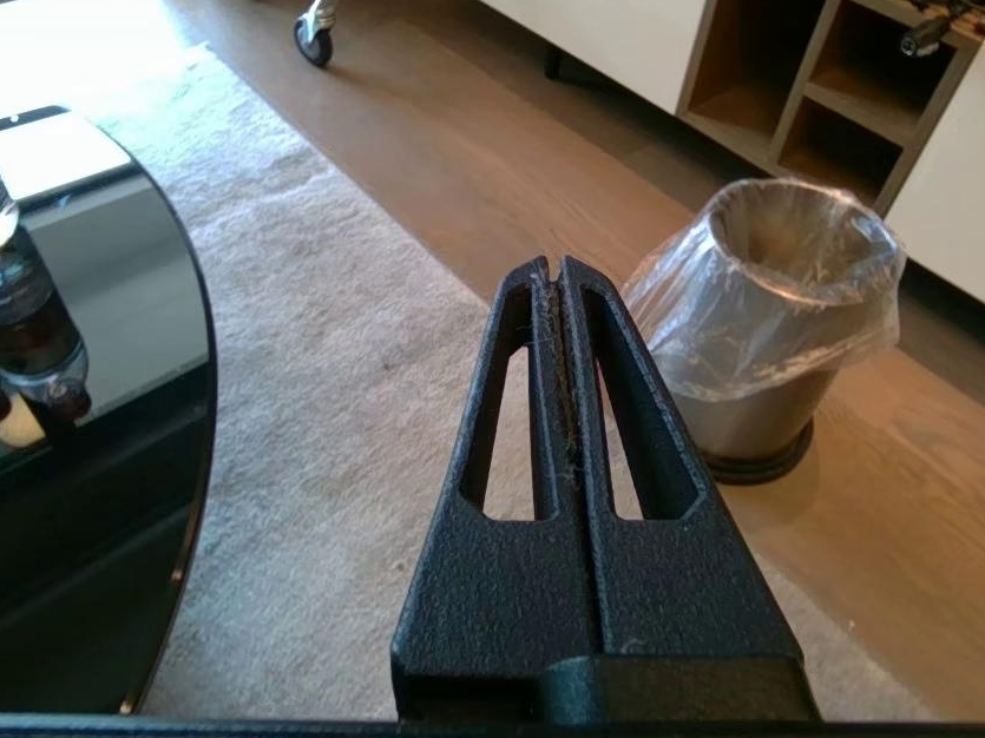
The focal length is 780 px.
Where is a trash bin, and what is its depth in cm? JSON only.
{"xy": [770, 325], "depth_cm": 73.7}
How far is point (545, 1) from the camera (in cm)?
144.8
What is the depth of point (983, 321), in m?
1.147
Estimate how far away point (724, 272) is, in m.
0.747
